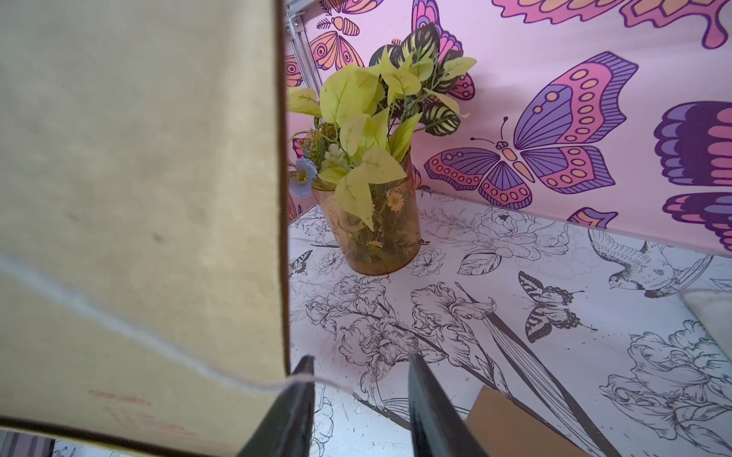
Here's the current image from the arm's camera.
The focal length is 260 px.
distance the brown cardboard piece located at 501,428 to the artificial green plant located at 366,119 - 0.294 m
